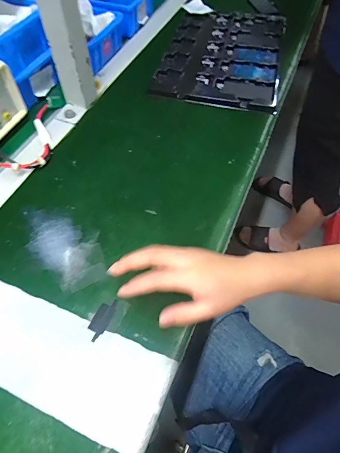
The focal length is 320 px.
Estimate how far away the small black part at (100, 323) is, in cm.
35.5
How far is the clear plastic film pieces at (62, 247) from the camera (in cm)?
41.0
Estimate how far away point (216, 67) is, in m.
0.628
